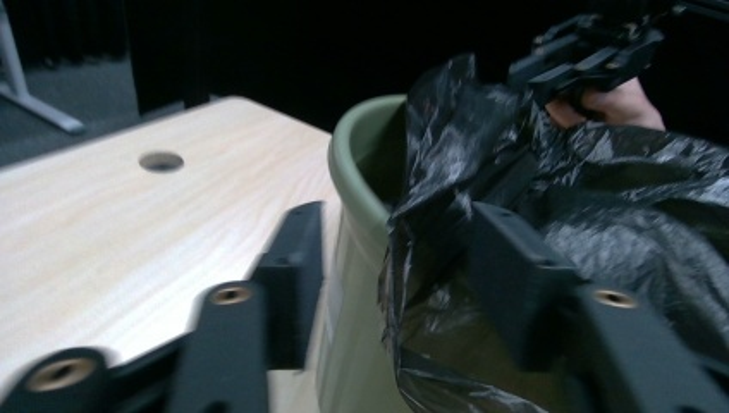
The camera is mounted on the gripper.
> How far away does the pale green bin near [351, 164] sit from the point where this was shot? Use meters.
Looks like 0.162 meters.
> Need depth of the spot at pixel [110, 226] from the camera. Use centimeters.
The spot at pixel [110, 226] sits about 35.8 centimeters away.
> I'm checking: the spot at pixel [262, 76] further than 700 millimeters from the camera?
yes
